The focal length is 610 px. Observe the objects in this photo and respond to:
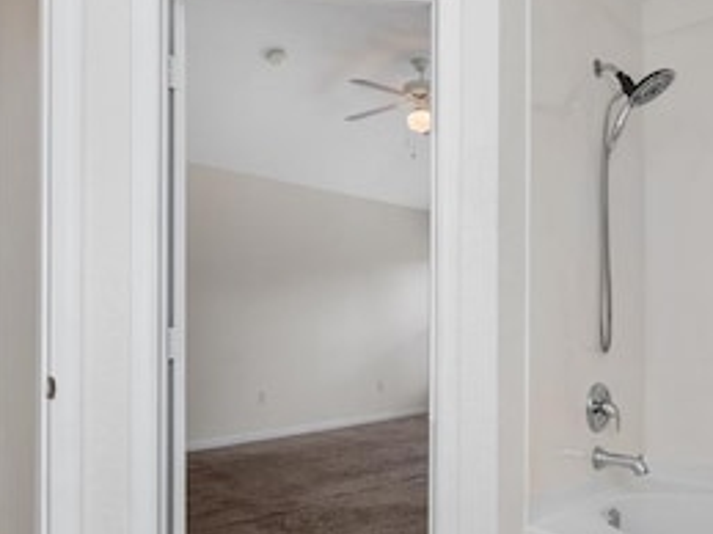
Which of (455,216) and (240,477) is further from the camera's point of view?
(240,477)

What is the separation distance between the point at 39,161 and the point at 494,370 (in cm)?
128

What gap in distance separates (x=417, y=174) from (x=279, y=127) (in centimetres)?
190

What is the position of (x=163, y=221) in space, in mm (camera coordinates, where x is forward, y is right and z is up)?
(1686, -492, 102)

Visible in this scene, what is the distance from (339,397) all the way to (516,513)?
15.4 ft

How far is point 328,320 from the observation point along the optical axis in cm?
628

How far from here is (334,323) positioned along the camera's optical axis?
6.33 m

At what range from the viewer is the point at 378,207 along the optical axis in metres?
6.79

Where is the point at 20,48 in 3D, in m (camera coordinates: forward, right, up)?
(2.11, -1.04, 0.66)

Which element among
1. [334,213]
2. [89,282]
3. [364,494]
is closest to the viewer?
[89,282]

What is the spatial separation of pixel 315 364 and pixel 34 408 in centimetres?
437

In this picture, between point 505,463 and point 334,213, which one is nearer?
point 505,463

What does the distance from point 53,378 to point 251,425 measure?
416 cm

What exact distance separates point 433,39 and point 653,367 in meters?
1.51

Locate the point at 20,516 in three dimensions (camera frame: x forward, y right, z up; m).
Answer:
(2.00, -1.07, -0.83)

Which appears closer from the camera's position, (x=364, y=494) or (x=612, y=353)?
(x=612, y=353)

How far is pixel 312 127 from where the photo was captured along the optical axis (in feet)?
17.1

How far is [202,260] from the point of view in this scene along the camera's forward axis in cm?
531

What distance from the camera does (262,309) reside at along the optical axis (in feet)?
18.9

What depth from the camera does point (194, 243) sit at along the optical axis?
521 centimetres

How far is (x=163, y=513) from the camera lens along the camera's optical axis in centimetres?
161

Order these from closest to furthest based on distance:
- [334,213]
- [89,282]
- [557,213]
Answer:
[89,282] < [557,213] < [334,213]

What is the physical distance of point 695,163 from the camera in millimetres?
2262
